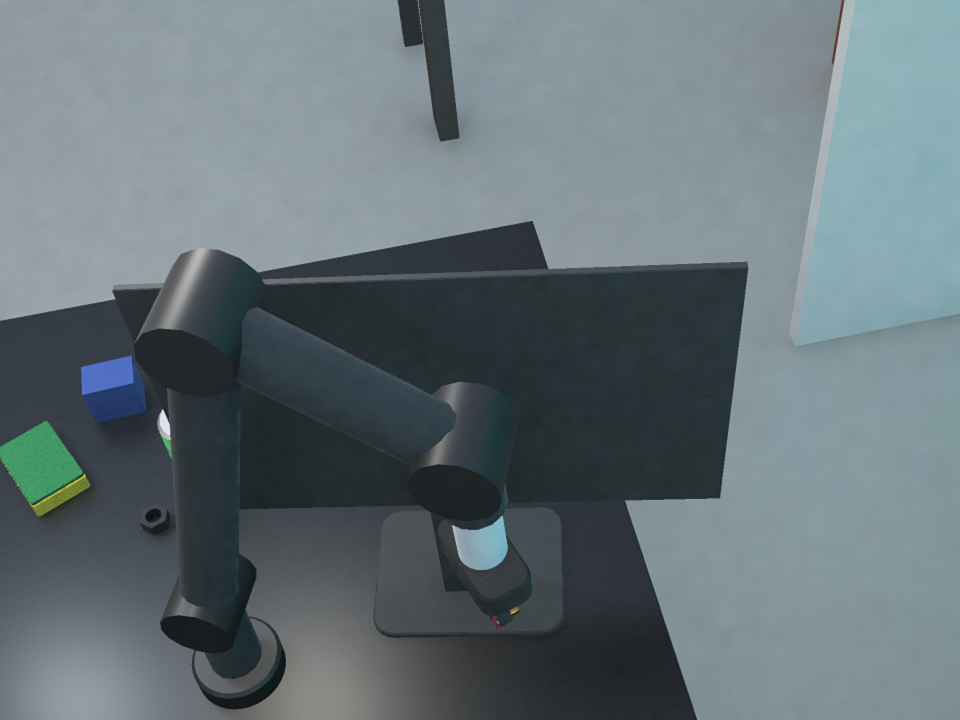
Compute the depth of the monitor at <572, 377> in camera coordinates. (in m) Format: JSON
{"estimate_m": 1.18}
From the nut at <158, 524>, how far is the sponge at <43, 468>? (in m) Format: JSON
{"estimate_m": 0.18}
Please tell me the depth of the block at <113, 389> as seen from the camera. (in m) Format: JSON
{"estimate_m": 1.61}
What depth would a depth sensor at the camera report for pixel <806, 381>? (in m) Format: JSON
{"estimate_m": 2.46}
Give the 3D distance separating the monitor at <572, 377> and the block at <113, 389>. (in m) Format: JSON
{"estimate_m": 0.72}
